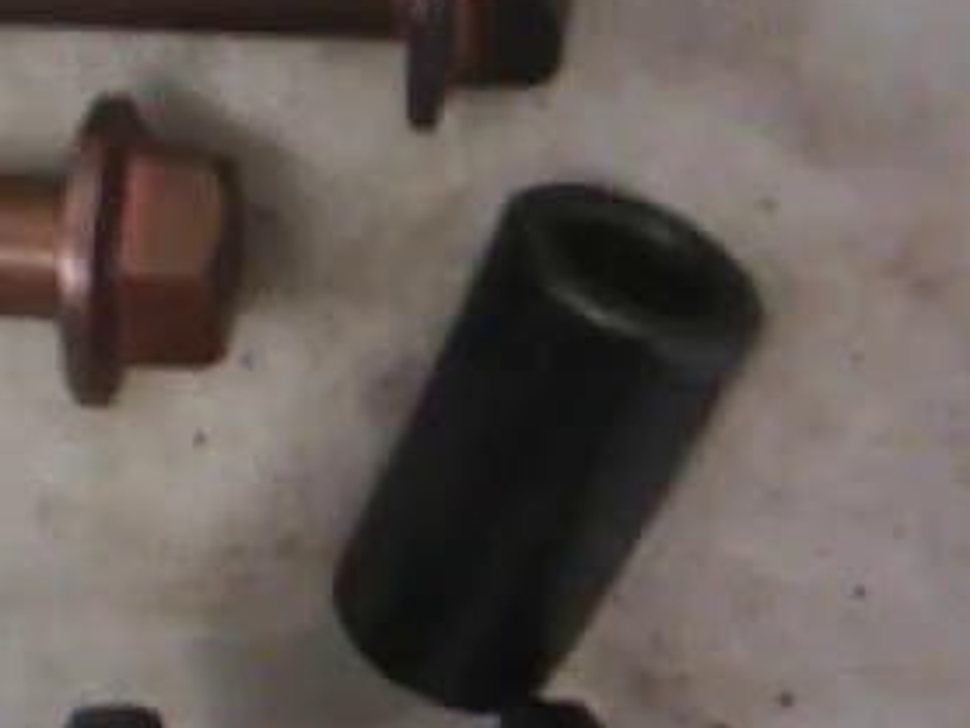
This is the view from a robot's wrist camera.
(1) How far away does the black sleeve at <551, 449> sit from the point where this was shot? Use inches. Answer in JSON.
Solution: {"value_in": 4.7}
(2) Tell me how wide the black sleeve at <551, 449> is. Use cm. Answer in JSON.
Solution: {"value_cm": 1.9}
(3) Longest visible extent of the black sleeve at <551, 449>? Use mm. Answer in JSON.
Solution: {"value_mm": 40}
